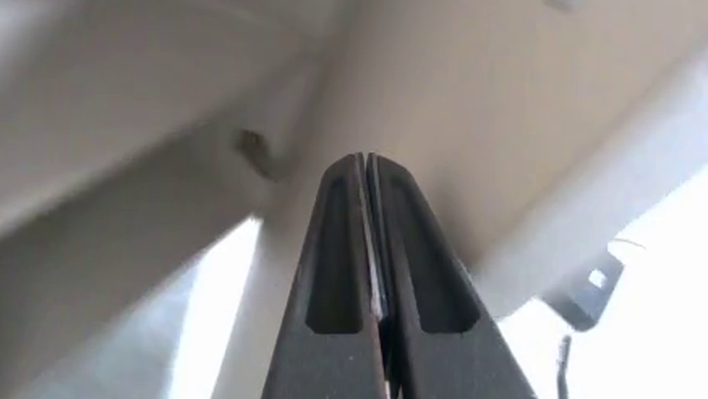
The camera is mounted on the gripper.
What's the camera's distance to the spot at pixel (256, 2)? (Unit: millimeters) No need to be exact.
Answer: 512
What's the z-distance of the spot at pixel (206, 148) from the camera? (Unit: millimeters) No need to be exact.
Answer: 673
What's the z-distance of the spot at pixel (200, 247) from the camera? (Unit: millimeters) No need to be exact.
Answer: 651
